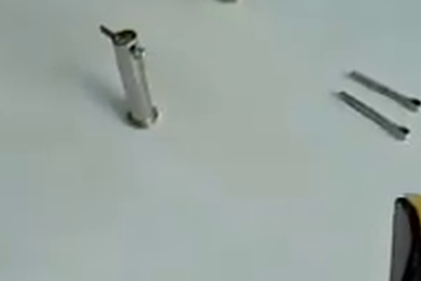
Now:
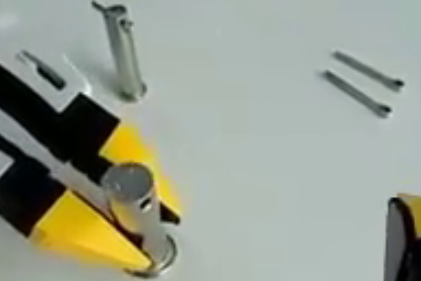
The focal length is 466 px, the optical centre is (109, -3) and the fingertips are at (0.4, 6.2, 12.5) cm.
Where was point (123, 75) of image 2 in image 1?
[134, 102]
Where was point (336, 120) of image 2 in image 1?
[350, 142]
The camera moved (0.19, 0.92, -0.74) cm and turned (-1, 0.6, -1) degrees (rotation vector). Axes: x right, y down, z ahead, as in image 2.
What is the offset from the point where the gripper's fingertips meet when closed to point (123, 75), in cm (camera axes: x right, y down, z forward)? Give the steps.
Same point in image 1: (134, 102)
Lens distortion: small
With the camera's turn undone = (134, 102) rotated by (1, -0.6, 1) degrees = (127, 94)
Shift in y = 94 − 75 = 19 px
Pixels from centre = 94 − (-3) = 97 px
Depth = (focal length × move down − pixels from centre × move ahead) ÷ shift = (466 × 0.92 − 97 × (-0.74)) ÷ 19 = (428.72 − (-71.78)) ÷ 19 = 500.5 ÷ 19 = 26.3 cm
Right of the camera = (x − centre x) × depth ÷ focal length = (123 − 109) × 26.3 ÷ 466 = 0.8 cm
Down from the camera = (y − centre y) × depth ÷ focal length = (75 − (-3)) × 26.3 ÷ 466 = 4.4 cm
From the fingertips = (right, down, depth) − fingertips = (0.8, 4.4, 26.3) − (0.4, 6.2, 12.5) = (0.4, -1.8, 13.8) cm
If I closed now, would that point be between the fingertips? no
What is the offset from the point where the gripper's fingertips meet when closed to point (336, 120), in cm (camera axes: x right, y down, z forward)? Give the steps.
Same point in image 1: (350, 142)
Lens distortion: too large to triangulate
Depth ≈ 23.4 cm
Right of the camera ≈ 12.7 cm
Down from the camera ≈ 6.9 cm
From the fingertips = (right, down, depth) − fingertips = (12.7, 6.9, 23.4) − (0.4, 6.2, 12.5) = (12.3, 0.7, 10.9) cm
If I closed now, would that point be between the fingertips? no
